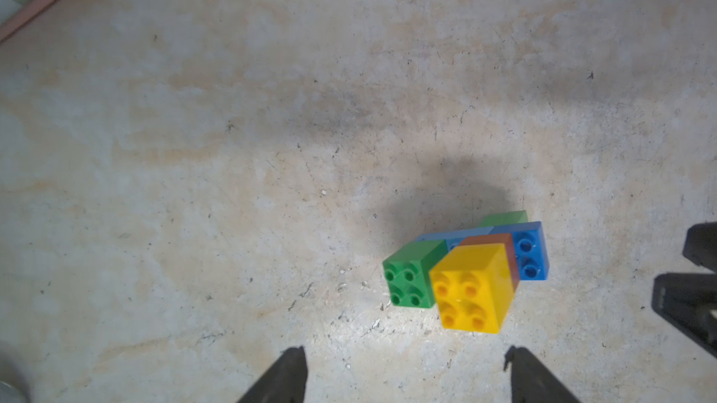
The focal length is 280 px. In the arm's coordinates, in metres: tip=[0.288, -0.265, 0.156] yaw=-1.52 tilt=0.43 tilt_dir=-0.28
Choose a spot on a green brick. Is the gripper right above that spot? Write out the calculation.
Green brick: at (407, 267)
Where the gripper would land: (373, 250)
Offset right in the picture ≈ 0.015 m
Offset up in the picture ≈ 0.007 m (as if seen from straight overhead; perspective puts the point's pixel below the landing spot)
Picture right, in the arm's axes = (cos(yaw), sin(yaw)) = (cos(-1.52), sin(-1.52)) = (0.051, -0.999)
Picture up, in the arm's axes = (-sin(yaw), cos(yaw)) = (0.999, 0.051)
Move = offset right × picture right + offset up × picture up = 0.015 × (0.051, -0.999) + 0.007 × (0.999, 0.051) = (0.008, -0.015) m
Goal = tip + move = (0.288, -0.265) + (0.008, -0.015) = (0.296, -0.280) m
Distance to move = √(0.008² + (-0.015)²) = 0.017 m
Lined up (within 0.02 m)? 0.017 < 0.02, so yes
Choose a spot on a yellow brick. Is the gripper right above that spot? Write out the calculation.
Yellow brick: at (471, 279)
Where the gripper would land: (373, 250)
Offset right in the picture ≈ 0.041 m
Offset up in the picture ≈ 0.011 m (as if seen from straight overhead; perspective puts the point's pixel below the landing spot)
Picture right, in the arm's axes = (cos(yaw), sin(yaw)) = (cos(-1.52), sin(-1.52)) = (0.051, -0.999)
Picture up, in the arm's axes = (-sin(yaw), cos(yaw)) = (0.999, 0.051)
Move = offset right × picture right + offset up × picture up = 0.041 × (0.051, -0.999) + 0.011 × (0.999, 0.051) = (0.013, -0.040) m
Goal = tip + move = (0.288, -0.265) + (0.013, -0.040) = (0.301, -0.305) m
Distance to move = √(0.013² + (-0.040)²) = 0.042 m
Lined up (within 0.02 m)? 0.042 ≥ 0.02, so no
